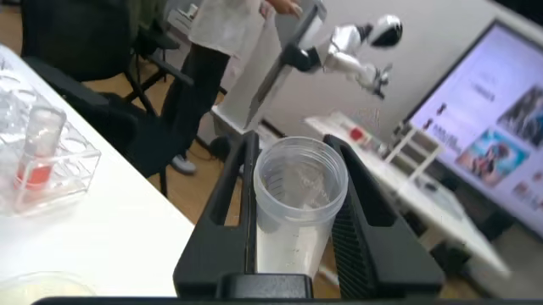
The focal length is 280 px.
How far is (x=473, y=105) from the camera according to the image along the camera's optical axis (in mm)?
2266

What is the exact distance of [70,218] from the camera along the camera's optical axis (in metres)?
0.341

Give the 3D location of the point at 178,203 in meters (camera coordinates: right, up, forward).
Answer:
(-0.496, -0.264, 1.503)

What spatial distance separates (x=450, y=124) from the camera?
2358mm

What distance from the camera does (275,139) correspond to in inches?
89.67

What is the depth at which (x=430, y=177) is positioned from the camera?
259.9cm

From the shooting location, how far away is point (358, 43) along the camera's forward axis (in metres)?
1.719

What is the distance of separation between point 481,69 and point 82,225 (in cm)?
281.2

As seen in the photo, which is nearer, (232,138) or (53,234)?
(53,234)

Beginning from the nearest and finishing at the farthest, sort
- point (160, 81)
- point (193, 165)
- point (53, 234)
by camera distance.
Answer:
point (53, 234)
point (193, 165)
point (160, 81)

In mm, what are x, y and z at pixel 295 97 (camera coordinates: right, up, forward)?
(306, 684, 3222)

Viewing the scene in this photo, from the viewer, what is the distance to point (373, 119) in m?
2.902

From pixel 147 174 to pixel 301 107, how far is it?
2511mm

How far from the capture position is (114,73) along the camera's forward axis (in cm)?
109.5

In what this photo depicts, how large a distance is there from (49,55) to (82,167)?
23.17 inches

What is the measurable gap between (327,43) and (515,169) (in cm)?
190.5

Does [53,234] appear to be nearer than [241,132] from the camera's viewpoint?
Yes
